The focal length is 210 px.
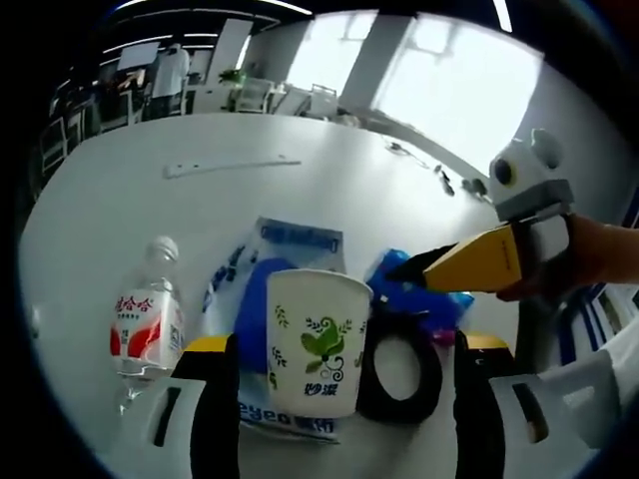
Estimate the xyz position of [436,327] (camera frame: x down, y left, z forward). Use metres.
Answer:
(0.092, -0.109, 0.207)

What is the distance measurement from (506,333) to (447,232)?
271 mm

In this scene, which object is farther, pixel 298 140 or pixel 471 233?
pixel 298 140

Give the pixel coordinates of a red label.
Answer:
(147, 324)

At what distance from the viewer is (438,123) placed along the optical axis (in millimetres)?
1889

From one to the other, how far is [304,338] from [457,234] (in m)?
0.490

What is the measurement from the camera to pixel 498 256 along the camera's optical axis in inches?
2.92

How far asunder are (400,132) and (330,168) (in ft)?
7.103

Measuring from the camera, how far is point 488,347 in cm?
7.0

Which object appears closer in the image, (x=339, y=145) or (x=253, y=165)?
(x=253, y=165)

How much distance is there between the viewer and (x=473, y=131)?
1.640 meters

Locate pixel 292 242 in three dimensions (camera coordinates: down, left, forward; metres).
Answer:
(-0.003, 0.052, 0.230)

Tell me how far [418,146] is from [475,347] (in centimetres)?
244.9

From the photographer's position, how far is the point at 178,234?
7.59 inches

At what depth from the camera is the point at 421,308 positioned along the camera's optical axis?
0.219 metres

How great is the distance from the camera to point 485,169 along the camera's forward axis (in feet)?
5.523

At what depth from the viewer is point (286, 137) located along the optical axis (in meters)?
0.578

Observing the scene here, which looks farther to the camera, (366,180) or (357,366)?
(366,180)
